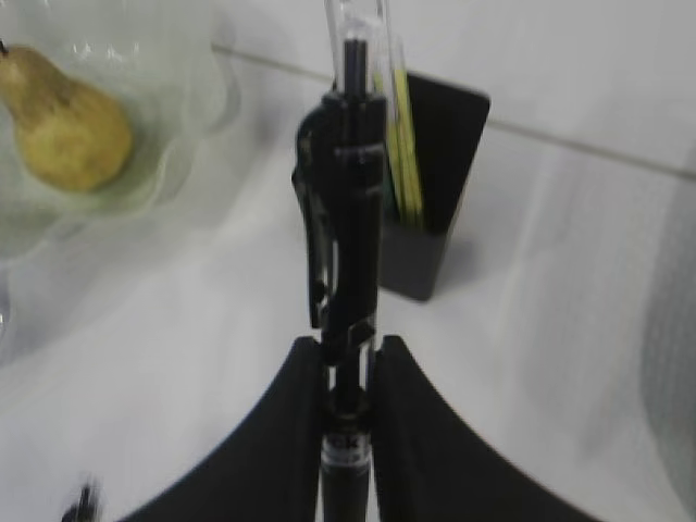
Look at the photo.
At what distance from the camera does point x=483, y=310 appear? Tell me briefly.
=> Its depth is about 31.5 cm.
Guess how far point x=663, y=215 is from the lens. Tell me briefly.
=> 32.7 cm, roughly.
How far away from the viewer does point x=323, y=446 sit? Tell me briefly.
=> It's about 10.8 cm away.
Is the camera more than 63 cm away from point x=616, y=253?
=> no
